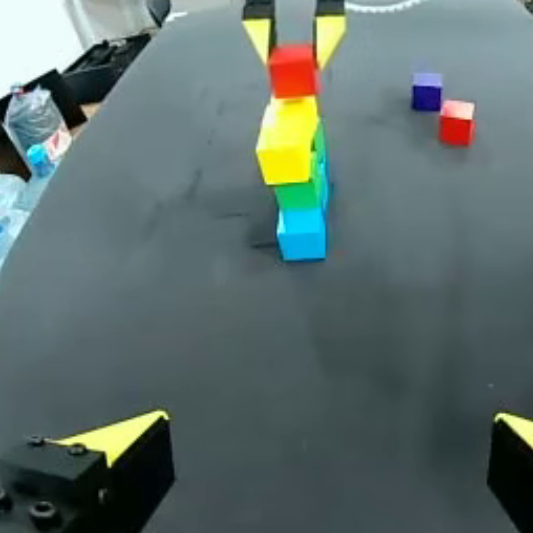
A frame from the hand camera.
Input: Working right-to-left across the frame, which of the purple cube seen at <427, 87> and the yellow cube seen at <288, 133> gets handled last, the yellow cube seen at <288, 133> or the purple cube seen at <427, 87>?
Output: the yellow cube
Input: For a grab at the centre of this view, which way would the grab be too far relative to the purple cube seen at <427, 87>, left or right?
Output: left
